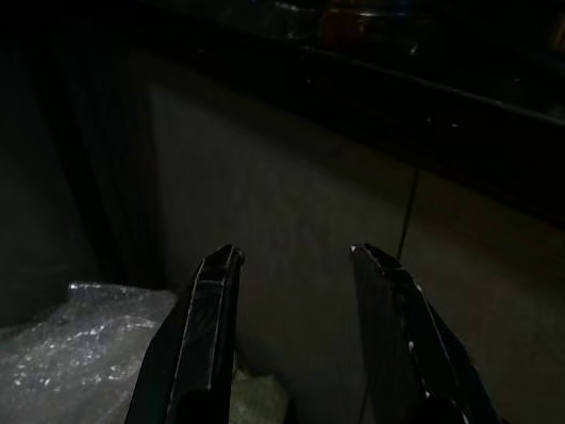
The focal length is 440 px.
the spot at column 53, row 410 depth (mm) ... 496
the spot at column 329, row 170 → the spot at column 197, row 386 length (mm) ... 297
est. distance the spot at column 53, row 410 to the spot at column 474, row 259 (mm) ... 488
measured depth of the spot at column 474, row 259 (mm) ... 284
